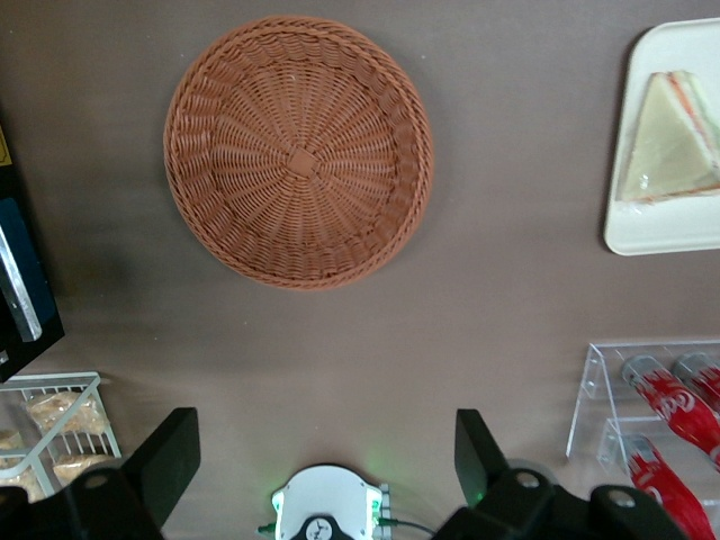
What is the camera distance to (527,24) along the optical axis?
1.534 feet

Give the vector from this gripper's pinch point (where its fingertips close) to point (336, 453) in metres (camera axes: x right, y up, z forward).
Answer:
(-0.031, -0.242, 0.556)

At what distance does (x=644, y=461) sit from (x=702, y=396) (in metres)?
0.126

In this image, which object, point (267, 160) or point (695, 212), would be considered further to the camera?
point (695, 212)

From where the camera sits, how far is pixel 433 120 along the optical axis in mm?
506

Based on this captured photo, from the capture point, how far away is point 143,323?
0.616m

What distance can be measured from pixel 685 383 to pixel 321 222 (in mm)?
559

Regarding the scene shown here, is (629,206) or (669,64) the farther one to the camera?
(629,206)

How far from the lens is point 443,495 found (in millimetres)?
759

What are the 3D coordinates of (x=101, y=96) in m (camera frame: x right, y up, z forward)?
(-0.298, 0.205, 0.494)

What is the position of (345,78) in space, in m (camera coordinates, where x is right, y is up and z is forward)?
(-0.019, 0.217, 0.477)

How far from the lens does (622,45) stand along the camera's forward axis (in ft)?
1.563

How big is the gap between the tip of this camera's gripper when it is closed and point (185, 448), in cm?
5.1

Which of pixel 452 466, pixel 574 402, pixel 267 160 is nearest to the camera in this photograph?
pixel 267 160

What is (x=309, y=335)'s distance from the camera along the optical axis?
0.625m

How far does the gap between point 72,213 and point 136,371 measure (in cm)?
24.6

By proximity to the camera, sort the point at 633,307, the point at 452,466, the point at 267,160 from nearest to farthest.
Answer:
the point at 267,160
the point at 633,307
the point at 452,466

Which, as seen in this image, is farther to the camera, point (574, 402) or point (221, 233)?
point (574, 402)

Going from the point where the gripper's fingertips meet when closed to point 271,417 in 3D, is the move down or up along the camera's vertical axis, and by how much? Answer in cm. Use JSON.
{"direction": "down", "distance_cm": 17.2}

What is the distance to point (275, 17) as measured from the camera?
41.9 cm

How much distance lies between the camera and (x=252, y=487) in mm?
750

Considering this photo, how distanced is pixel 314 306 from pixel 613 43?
472 mm

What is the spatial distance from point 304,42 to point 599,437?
2.352 ft

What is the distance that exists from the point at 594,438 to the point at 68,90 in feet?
2.890

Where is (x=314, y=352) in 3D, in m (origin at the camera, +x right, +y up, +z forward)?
(-0.071, -0.112, 0.637)

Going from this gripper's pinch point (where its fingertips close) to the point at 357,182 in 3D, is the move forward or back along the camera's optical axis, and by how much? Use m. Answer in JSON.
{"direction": "forward", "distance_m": 0.359}

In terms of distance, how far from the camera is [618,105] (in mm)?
501
